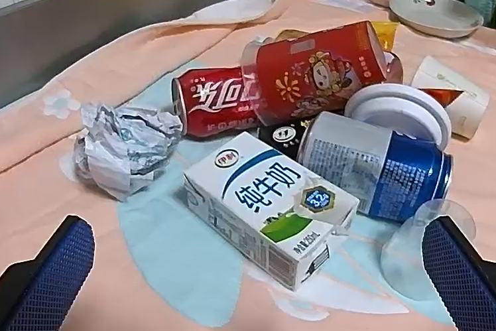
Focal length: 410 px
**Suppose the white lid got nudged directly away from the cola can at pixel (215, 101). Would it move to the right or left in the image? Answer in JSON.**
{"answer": "right"}

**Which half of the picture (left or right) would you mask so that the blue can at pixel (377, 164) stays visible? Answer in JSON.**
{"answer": "left"}

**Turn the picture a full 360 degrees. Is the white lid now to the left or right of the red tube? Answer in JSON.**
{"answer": "right"}

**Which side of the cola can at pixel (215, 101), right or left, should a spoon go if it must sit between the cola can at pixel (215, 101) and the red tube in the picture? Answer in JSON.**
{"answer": "right"}

